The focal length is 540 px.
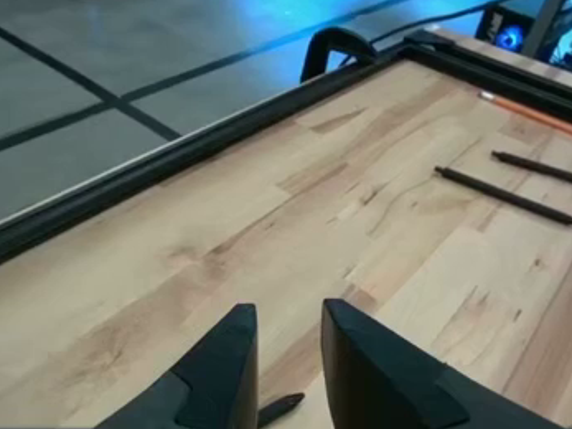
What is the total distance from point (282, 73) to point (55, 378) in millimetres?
2570

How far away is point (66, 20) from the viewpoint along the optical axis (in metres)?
2.883

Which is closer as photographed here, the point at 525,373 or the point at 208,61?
the point at 525,373

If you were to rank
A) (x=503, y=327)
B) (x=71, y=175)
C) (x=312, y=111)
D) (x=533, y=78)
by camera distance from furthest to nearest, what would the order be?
(x=71, y=175) > (x=533, y=78) > (x=312, y=111) > (x=503, y=327)

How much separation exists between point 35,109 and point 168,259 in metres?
1.998

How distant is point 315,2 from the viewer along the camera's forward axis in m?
3.708

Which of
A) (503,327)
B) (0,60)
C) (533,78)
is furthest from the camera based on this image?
(0,60)

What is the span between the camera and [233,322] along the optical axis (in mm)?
94

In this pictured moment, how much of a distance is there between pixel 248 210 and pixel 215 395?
415 mm

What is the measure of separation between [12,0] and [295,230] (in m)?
3.229

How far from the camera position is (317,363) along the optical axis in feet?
1.187

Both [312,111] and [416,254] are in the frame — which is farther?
[312,111]

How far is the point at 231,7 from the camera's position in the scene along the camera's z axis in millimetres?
3393

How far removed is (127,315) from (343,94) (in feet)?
1.454

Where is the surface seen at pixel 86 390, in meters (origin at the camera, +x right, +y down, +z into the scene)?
(-0.123, 0.108, 0.314)

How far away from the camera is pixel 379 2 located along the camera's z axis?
389.9cm

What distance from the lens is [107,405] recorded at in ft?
1.018

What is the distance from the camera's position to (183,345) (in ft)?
1.161

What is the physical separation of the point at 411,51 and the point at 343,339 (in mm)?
804

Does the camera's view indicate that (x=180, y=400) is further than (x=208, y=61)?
No

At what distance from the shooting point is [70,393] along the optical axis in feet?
1.021

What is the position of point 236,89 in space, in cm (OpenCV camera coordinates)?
(-24.0, -58.3, 252.3)

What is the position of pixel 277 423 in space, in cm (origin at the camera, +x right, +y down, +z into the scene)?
(-0.6, 12.7, 32.2)
